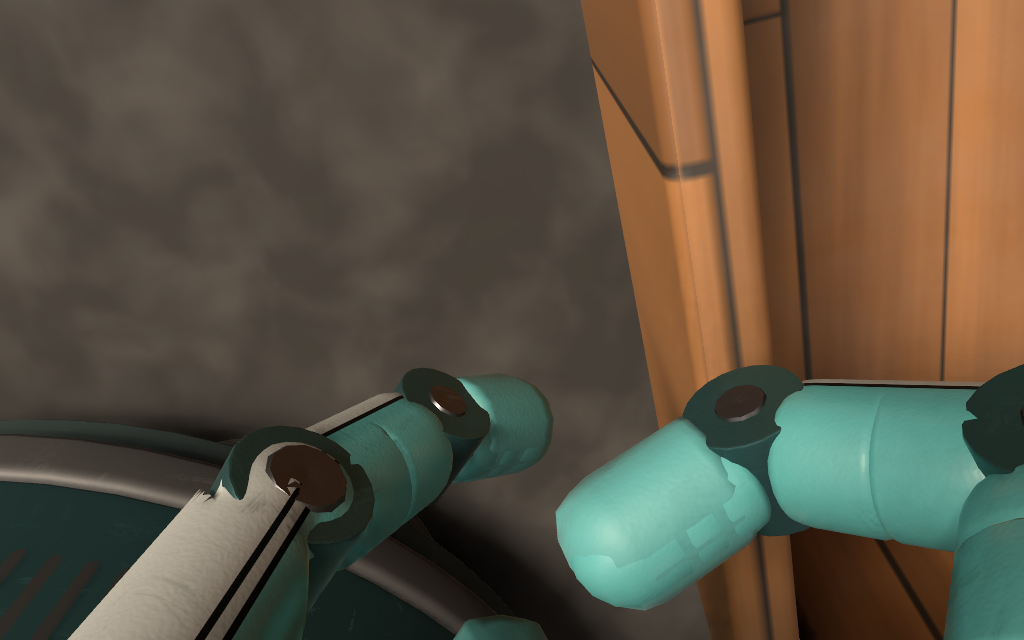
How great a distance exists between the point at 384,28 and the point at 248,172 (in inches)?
3.49

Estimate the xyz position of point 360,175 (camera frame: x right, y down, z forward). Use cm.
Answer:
(-6.7, -6.4, 31.5)

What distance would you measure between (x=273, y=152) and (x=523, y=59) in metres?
0.116

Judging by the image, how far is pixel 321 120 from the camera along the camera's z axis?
0.304m

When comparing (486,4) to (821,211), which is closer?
(821,211)

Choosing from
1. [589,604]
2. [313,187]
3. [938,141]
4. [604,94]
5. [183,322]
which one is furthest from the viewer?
[589,604]

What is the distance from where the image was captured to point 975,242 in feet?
0.819

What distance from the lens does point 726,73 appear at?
0.098 meters

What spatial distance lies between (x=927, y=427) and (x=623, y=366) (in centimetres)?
28.1

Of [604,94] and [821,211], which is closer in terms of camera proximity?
[604,94]

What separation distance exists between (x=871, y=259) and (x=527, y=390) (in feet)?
0.584

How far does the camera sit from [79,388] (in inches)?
14.51

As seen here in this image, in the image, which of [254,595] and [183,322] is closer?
[254,595]

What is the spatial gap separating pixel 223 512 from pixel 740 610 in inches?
4.42

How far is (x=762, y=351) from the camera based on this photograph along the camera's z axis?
0.118m

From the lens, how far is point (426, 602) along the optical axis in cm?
31.4

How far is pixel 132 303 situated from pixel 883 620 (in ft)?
1.111

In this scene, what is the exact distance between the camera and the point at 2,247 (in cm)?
33.3

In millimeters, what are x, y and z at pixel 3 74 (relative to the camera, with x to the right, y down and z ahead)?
(-214, -103, 298)

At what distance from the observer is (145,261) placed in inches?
13.20

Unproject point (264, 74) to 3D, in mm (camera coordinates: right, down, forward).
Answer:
(-103, -103, 296)

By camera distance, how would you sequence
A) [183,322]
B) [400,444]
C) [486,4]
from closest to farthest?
1. [400,444]
2. [486,4]
3. [183,322]

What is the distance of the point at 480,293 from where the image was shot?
340 mm
